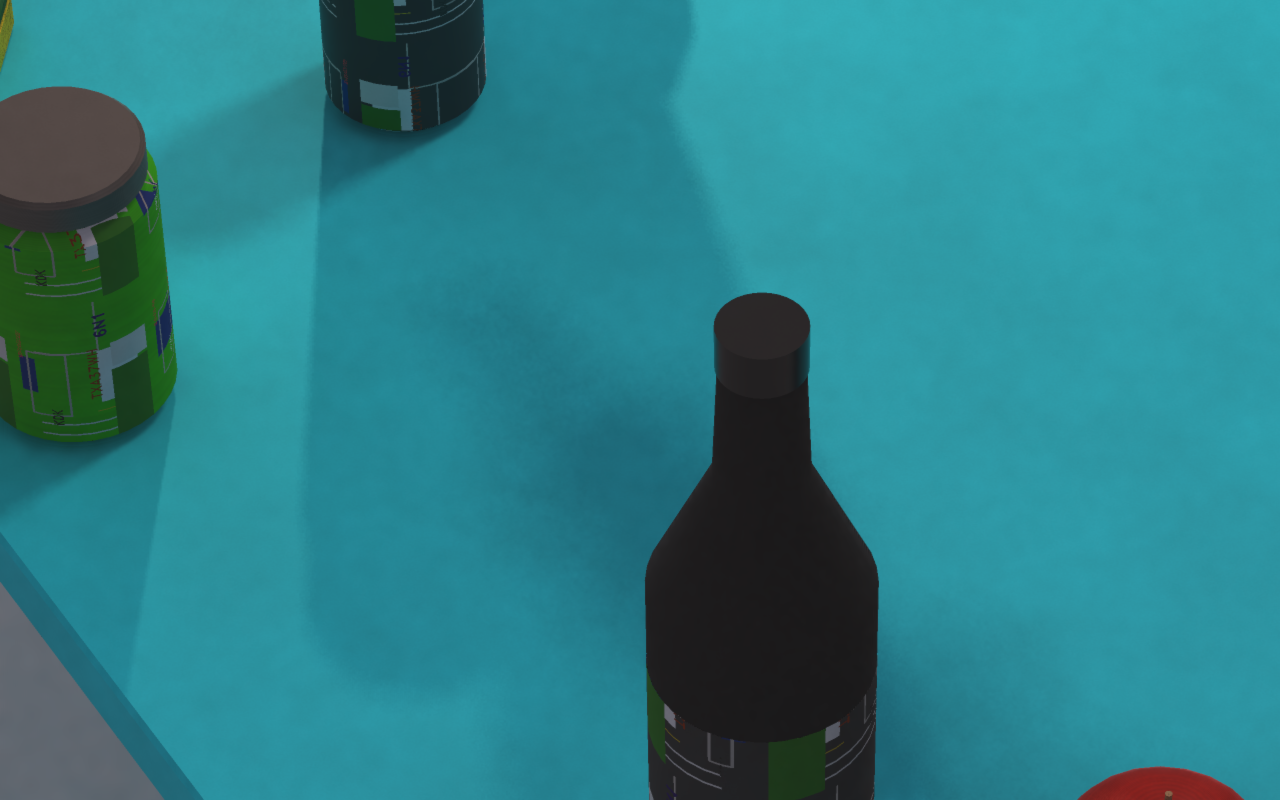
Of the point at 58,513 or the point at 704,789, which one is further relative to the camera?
the point at 58,513

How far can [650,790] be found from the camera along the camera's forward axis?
72.42 inches

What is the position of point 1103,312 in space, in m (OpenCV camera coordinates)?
(0.181, -0.034, 2.133)

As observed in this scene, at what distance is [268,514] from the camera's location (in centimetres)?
206.2

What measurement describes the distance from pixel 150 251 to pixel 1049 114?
39.4 centimetres

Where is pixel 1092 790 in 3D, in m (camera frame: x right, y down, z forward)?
(0.155, 0.134, 1.873)

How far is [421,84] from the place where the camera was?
219.0 centimetres

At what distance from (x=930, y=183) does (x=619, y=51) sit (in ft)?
0.490

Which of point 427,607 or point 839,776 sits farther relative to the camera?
point 427,607

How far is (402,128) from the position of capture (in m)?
2.205

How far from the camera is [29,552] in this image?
2.050m

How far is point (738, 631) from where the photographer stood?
1747 millimetres

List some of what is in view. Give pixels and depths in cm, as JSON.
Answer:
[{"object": "jar", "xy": [80, 268], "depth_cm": 202.0}]

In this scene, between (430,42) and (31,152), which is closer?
(31,152)

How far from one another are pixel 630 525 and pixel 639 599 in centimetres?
3.8

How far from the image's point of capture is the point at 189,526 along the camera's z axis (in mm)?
2058

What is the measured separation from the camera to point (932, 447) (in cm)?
208.2

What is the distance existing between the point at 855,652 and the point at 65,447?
437mm
